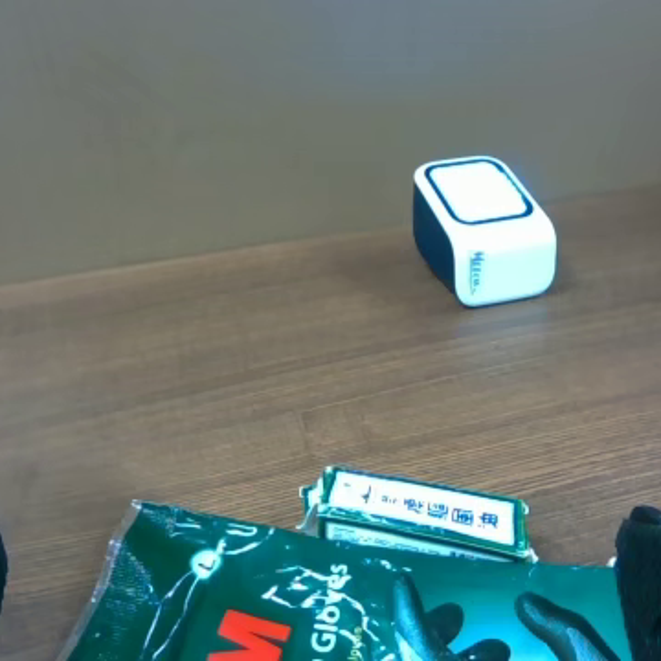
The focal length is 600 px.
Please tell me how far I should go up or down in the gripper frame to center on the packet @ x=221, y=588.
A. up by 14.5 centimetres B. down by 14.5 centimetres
B.

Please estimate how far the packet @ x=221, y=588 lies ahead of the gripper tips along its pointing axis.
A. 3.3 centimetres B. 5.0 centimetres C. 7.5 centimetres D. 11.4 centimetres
D.

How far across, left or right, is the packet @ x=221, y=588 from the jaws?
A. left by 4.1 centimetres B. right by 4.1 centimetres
A.

